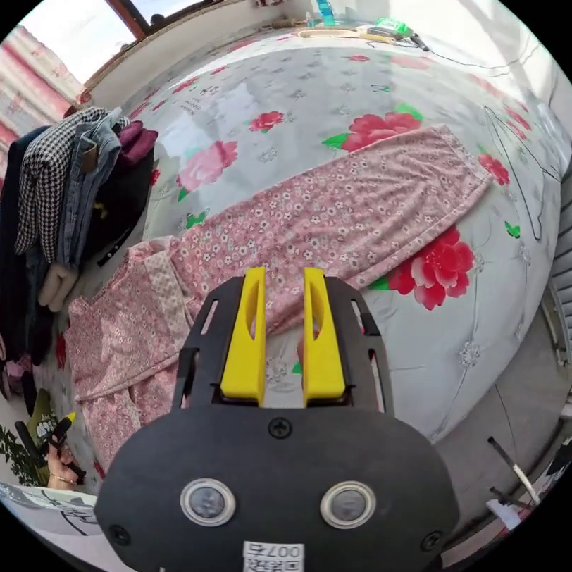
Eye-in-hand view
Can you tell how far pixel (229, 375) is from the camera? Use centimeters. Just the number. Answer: 6.4
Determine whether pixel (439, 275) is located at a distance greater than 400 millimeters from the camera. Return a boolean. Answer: False
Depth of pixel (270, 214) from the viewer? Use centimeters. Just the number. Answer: 26.4
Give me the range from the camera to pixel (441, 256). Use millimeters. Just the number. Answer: 204
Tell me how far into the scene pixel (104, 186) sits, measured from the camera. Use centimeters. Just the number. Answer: 23.9
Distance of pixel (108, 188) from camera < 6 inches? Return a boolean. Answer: False
